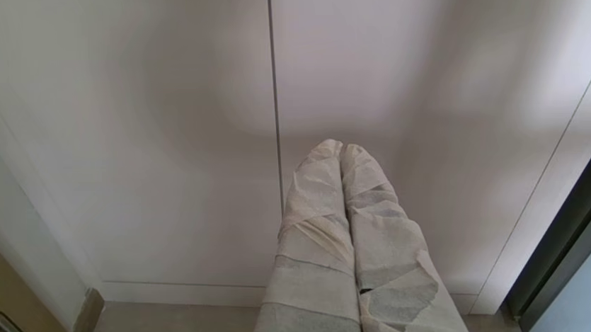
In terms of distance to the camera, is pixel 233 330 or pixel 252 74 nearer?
pixel 252 74

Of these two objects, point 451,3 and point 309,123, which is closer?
point 451,3

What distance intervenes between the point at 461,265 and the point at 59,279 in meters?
0.889

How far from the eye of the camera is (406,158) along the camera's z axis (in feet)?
2.646

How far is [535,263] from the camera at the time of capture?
1.025 metres

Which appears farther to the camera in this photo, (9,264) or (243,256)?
(243,256)

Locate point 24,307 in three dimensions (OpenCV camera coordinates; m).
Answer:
(-0.518, 0.269, 0.874)

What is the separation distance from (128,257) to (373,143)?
633 mm

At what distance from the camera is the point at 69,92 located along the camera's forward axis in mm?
723

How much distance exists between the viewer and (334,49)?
26.05 inches

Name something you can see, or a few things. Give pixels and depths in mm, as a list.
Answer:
- cabinet doors (165,102): 736 mm

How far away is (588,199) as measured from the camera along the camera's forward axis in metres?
0.840

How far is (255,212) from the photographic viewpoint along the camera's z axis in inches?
36.50

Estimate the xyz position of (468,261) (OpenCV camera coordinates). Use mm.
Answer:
(378, 210, 1017)

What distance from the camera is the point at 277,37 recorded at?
25.65 inches

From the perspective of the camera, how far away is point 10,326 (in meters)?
0.834

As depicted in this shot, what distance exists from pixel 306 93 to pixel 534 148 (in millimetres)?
397

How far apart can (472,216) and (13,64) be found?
2.721ft
